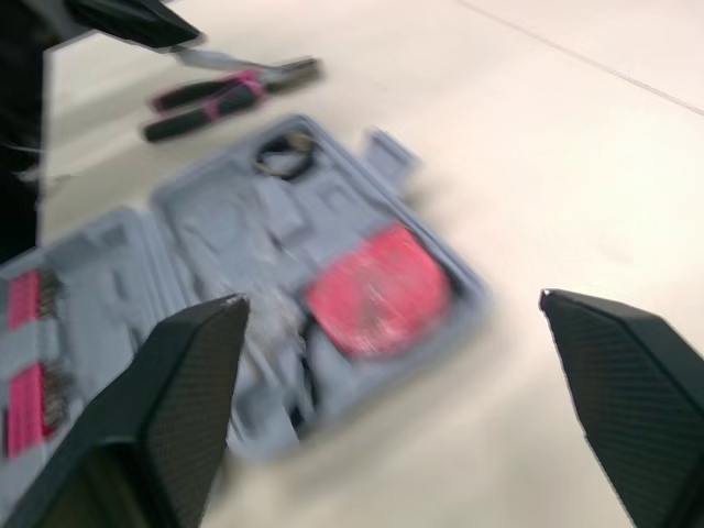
Q: Can you estimate how far pixel x=29, y=360 is from pixel x=267, y=473? Use inches. Number only.
A: 5.8
Q: How much farther from the viewer is pixel x=210, y=112 than pixel x=29, y=360? Use inches. Number only.
A: 5.5
Q: Say the depth of pixel x=172, y=359. Use inches. Number only.
A: 2.6
Q: Can you tell how far pixel x=48, y=267 is from the camera? Use inches. Number only.
A: 10.7
Q: How much farther from the camera is pixel x=366, y=220 than pixel x=267, y=473? Use inches. Number only.
A: 2.7
Q: Let me know the depth of pixel x=138, y=233. Use inches. Number only.
A: 10.8
Q: Between pixel x=138, y=233 and pixel x=48, y=267, what's the distance? Use inches. Number only.
A: 2.4
